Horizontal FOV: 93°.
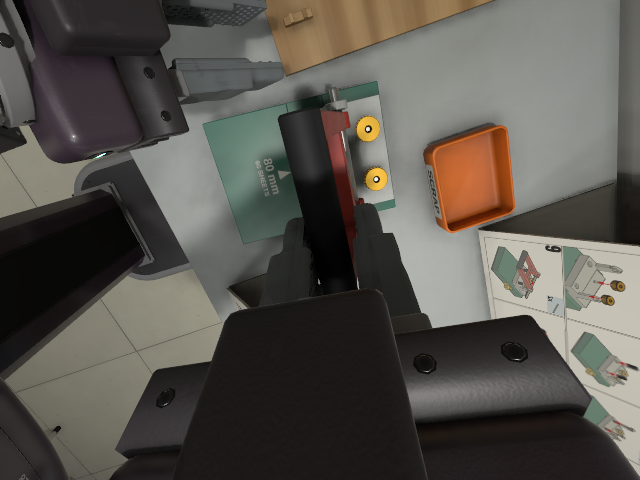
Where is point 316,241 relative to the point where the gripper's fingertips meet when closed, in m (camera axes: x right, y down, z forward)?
(-0.009, 0.004, -0.022)

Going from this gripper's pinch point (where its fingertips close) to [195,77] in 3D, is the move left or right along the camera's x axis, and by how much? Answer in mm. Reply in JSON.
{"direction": "left", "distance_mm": 72}

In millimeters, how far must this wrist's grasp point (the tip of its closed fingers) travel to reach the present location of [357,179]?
193

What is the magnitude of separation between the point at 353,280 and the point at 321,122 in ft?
0.239

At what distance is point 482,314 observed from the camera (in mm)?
464

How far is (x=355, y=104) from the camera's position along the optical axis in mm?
311

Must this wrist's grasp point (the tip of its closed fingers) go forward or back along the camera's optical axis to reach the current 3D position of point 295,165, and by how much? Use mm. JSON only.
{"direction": "back", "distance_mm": 33}

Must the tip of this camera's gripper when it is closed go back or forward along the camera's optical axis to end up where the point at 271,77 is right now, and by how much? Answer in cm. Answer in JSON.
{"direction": "forward", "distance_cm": 3.5}

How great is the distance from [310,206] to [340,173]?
0.094 m

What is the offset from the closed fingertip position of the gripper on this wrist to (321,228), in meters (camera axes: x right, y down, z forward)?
(-0.007, -0.001, -0.026)

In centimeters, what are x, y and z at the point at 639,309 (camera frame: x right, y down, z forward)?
(32.2, 7.0, 30.4)

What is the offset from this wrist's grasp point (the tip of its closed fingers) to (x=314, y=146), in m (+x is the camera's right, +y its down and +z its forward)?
(-0.010, -0.034, -0.037)

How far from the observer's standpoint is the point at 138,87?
0.128m

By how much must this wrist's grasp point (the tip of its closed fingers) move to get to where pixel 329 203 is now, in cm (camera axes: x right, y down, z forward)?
(-0.4, -1.2, -2.9)

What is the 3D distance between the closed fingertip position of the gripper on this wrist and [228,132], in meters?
0.224

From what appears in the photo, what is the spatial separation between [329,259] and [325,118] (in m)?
0.072

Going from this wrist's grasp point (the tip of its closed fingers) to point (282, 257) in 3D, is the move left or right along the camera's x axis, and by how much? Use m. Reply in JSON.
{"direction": "left", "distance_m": 0.023}

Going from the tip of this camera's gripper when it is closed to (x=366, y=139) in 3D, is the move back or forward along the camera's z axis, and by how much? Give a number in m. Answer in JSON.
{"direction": "forward", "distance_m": 0.151}

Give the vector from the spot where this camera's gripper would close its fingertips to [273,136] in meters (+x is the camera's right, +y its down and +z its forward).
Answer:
(-0.058, -0.108, 0.168)

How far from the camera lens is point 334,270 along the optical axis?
0.139 meters
